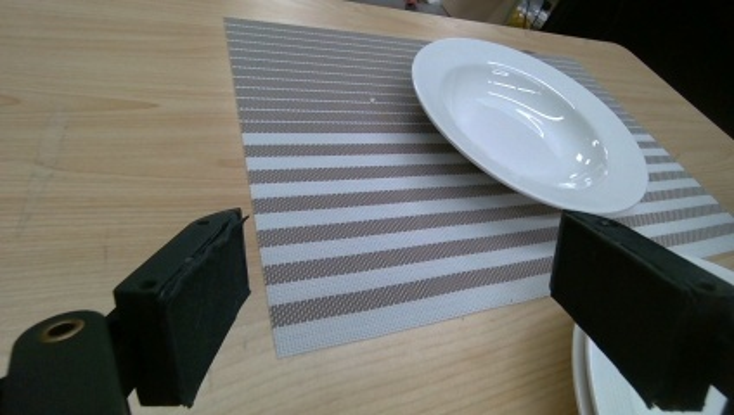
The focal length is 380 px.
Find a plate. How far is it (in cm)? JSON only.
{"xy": [527, 123], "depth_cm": 35.5}
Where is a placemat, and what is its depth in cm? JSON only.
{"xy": [405, 246], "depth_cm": 23.5}
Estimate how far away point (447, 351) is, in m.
0.201
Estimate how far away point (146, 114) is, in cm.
24.2
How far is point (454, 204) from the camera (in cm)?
27.1
